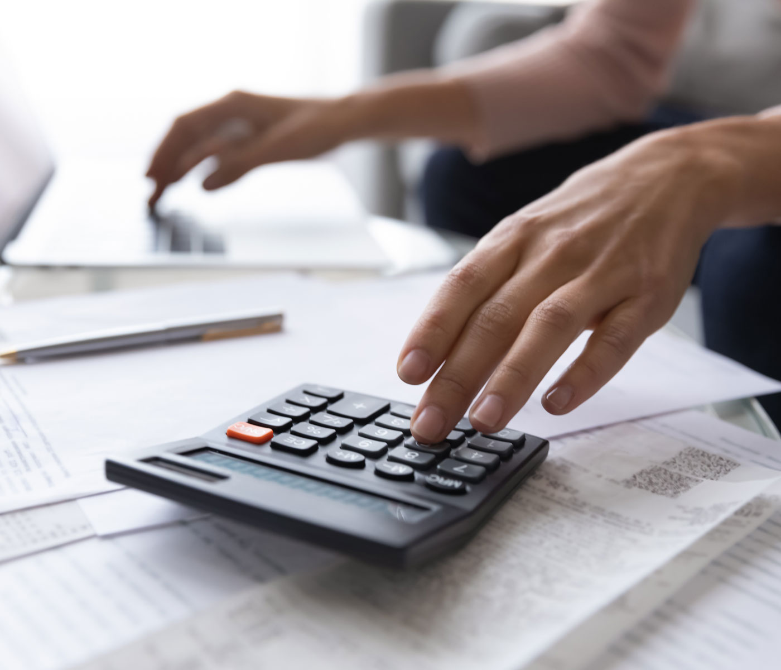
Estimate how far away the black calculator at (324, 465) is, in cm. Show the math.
Endpoints: (106, 473), (546, 443)
Real size ≈ 17.2 cm
Apparent size = √((546 − 106)² + (473 − 443)²) = 441 px
Focal length ≈ 720 px
Distance = focal length × real size / apparent size = 720 × 17.2 / 441 = 28.1 cm
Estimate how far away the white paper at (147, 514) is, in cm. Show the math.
Endpoints: (93, 530), (199, 510)
Real size ≈ 4.3 cm
Apparent size = √((199 − 93)² + (530 − 510)²) = 108 px
Distance = focal length × real size / apparent size = 720 × 4.3 / 108 = 28.7 cm
